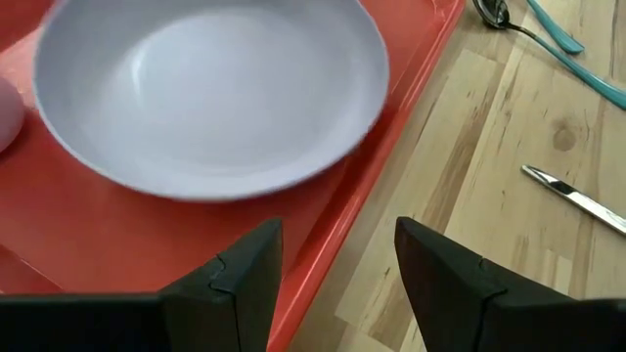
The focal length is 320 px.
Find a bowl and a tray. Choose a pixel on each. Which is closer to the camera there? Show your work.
Bowl: pixel (209, 97), depth ≈ 25.6 cm
Tray: pixel (96, 238), depth ≈ 20.2 cm
Comparison: 20.2 < 25.6
Closer: tray
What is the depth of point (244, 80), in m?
0.265
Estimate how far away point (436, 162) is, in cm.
24.8
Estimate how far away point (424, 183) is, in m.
0.239
